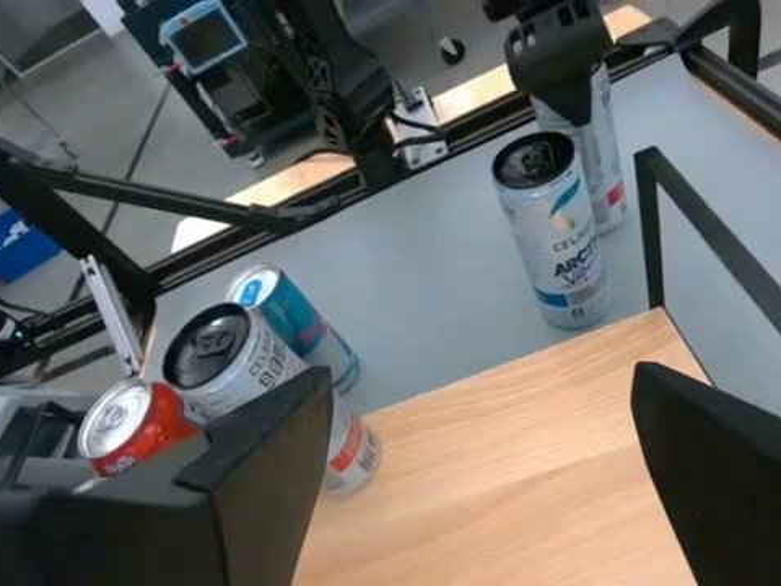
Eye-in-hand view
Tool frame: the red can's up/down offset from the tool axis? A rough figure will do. That's 13 centimetres down, gripper frame.
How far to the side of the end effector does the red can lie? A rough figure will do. 18 centimetres to the left, roughly.
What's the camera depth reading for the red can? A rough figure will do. Approximately 31 centimetres.
